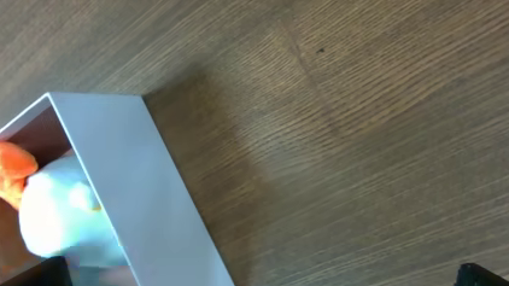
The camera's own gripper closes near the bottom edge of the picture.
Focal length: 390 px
(1) Would lining up on the container at (170,196) mean heading right? Answer in JSON.
Solution: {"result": false}
(2) Could you tell me how far to the left or right the white plush at (62,214) is from the fingers in centimeters? Answer in JSON. Use signs: + is right.
Solution: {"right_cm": -14.9}
